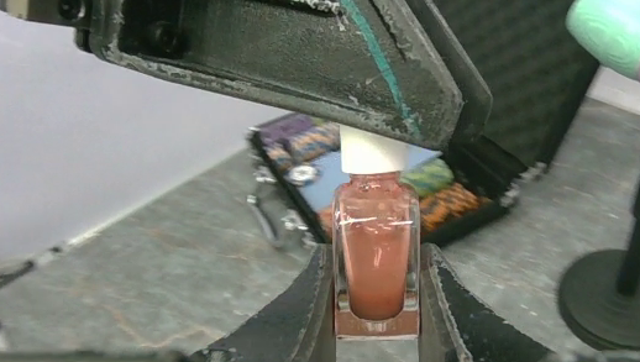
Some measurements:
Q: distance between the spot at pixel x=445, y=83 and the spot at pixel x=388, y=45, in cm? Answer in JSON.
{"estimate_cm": 1.5}

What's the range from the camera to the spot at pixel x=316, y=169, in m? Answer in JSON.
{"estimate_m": 0.623}

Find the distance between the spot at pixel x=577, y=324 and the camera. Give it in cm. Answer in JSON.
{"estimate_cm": 41.6}

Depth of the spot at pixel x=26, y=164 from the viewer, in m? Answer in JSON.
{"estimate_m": 0.666}

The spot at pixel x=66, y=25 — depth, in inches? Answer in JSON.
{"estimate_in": 5.1}

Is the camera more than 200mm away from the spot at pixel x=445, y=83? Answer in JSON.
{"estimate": false}

